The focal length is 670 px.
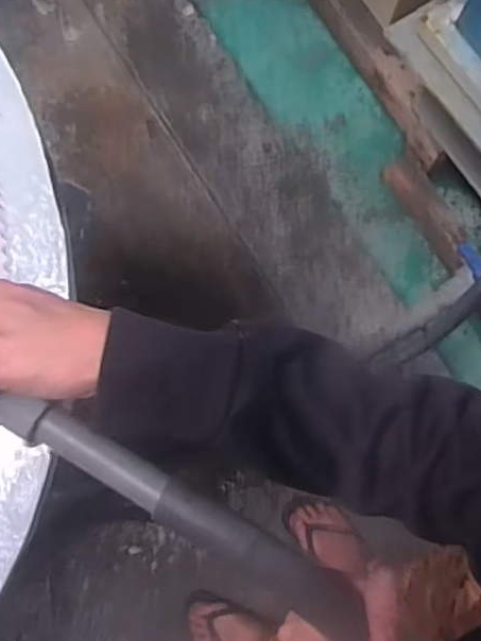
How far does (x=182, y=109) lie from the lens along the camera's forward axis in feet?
4.868

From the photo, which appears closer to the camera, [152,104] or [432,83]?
[432,83]

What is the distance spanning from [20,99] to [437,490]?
18.64 inches

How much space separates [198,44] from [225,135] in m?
0.224

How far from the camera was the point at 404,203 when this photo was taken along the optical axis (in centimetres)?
161.1

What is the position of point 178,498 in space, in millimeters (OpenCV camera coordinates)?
(-31, 89, 335)

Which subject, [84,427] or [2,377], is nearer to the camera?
[2,377]

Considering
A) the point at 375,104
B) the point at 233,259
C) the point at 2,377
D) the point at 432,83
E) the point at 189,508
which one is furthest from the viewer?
the point at 375,104

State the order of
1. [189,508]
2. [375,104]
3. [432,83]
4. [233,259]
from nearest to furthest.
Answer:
[189,508] < [432,83] < [233,259] < [375,104]

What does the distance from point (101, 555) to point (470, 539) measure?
113.5 cm

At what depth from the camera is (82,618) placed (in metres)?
1.326

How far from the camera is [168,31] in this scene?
1.494 meters

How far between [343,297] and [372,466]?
1087 millimetres

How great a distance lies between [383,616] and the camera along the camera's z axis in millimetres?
361

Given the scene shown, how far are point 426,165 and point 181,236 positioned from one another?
1.963ft

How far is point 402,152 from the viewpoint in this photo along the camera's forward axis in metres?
1.650

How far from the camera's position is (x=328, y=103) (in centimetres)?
169.8

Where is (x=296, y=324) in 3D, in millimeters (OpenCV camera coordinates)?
(116, 7, 1392)

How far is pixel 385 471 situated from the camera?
329 millimetres

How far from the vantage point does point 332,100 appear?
5.569ft

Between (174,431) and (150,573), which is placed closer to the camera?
(174,431)

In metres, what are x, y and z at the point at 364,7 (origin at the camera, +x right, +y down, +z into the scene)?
(0.276, -0.696, 1.469)

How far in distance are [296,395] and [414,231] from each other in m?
1.379
